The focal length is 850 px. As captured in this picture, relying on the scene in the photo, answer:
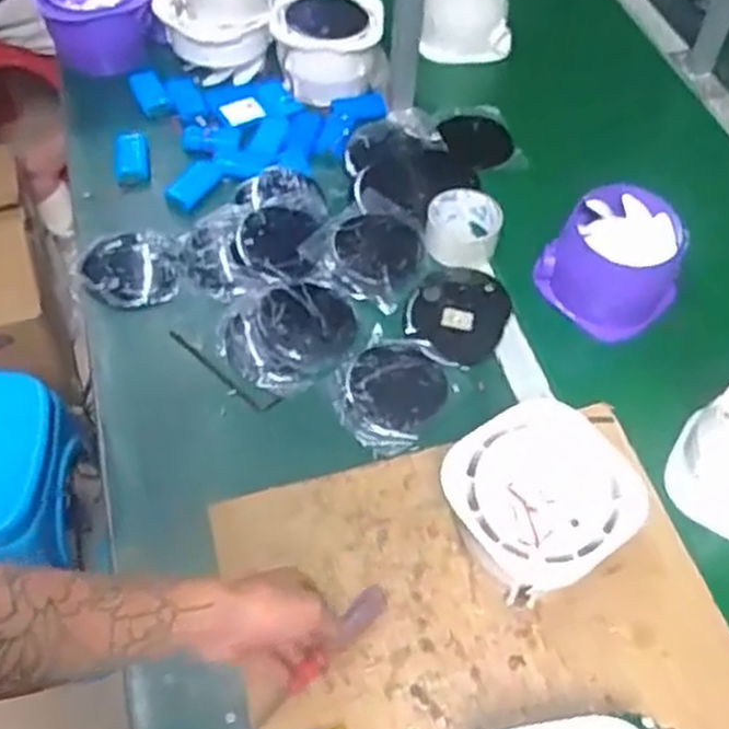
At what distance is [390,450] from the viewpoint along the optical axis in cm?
80.5

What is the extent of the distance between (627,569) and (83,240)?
0.647 metres

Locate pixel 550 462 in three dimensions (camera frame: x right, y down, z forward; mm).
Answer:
(152, 80, 689)

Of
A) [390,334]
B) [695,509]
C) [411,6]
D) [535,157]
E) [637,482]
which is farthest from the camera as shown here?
[535,157]

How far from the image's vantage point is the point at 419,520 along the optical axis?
754 mm

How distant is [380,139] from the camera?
1.061 metres

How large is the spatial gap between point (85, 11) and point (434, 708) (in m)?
0.914

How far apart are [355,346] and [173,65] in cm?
53.2

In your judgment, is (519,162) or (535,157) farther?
(535,157)

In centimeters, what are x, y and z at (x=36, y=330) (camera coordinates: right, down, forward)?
(-57.2, -6.2, 151.5)

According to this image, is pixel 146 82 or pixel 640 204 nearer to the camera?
pixel 640 204

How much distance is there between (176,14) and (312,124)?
0.761 ft

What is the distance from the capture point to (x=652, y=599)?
71.5 centimetres

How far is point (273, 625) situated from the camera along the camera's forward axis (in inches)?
22.19

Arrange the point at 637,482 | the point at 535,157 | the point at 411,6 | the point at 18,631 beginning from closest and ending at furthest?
the point at 18,631 < the point at 637,482 < the point at 411,6 < the point at 535,157

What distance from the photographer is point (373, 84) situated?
1113mm

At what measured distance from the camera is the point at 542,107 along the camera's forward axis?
49.42 inches

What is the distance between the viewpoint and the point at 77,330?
1.730 meters

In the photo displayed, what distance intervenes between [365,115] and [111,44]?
0.343m

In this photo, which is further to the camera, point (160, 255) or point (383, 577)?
point (160, 255)

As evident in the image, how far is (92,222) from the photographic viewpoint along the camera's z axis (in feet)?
3.109

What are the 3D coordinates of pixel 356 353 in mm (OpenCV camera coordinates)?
(-8, -12, 865)

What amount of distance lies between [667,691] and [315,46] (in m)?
0.827
